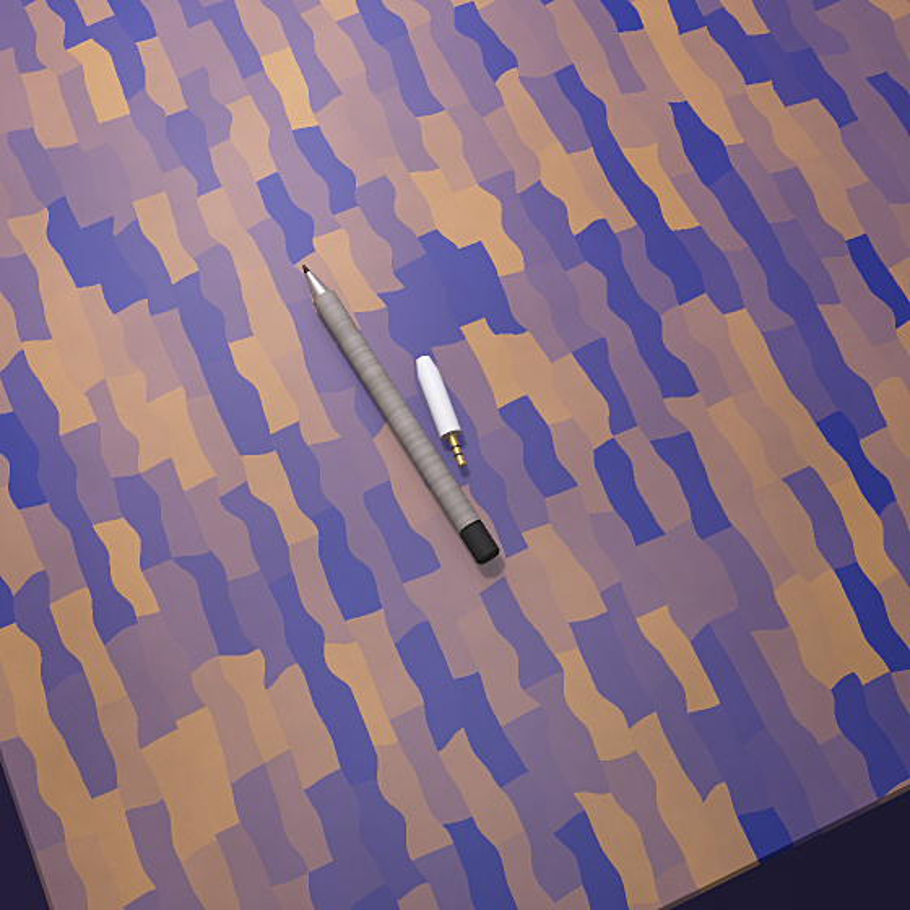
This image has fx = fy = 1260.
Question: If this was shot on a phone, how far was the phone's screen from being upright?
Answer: About 71°.

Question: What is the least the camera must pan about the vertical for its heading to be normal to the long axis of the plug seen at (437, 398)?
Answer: About 71°.

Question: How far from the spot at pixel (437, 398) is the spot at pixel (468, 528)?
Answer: About 5.6 cm.

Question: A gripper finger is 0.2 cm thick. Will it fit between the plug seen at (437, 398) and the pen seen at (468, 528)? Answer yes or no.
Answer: Yes.

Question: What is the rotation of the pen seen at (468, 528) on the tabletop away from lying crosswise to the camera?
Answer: About 59°.

